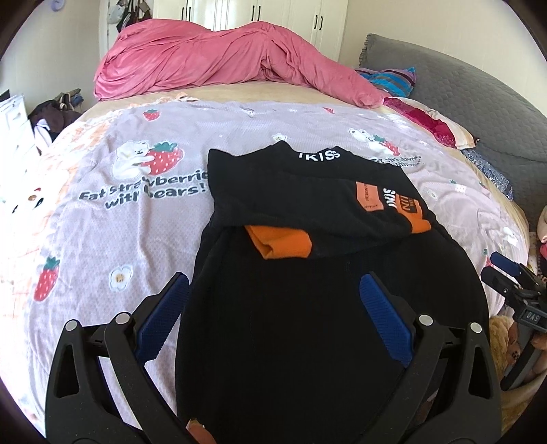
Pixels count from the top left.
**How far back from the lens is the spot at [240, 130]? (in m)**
0.44 meters

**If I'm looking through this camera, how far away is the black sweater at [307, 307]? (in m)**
0.18 meters

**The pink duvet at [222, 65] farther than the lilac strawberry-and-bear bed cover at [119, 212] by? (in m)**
0.61 meters

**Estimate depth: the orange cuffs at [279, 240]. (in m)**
0.22 meters

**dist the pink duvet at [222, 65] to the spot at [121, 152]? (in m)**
0.84 meters

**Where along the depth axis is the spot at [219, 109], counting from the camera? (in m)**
0.53 meters

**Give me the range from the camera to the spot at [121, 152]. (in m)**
0.34 meters

